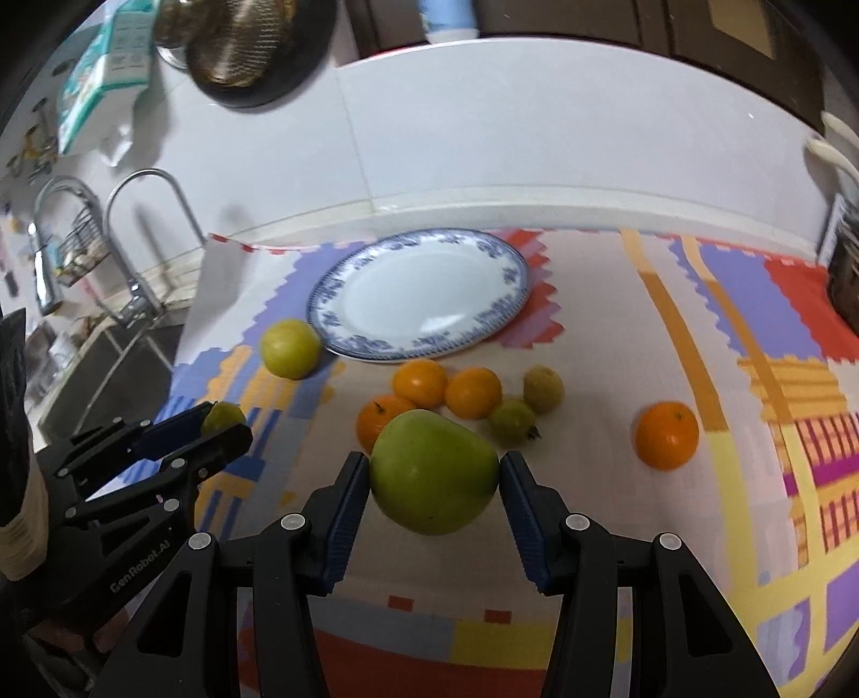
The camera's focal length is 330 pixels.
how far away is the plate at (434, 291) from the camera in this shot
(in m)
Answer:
The depth of the plate at (434, 291) is 0.309 m.
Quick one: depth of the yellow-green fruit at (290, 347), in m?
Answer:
Relative to the camera, the yellow-green fruit at (290, 347) sits at a depth of 0.236 m.
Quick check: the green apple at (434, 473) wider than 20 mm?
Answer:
Yes.
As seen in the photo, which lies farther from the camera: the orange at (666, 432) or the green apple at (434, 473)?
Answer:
Seen from the camera, of the orange at (666, 432) and the green apple at (434, 473) the further one is the orange.
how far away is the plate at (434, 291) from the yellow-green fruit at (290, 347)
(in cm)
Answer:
The distance from the yellow-green fruit at (290, 347) to the plate at (434, 291) is 14.3 cm.
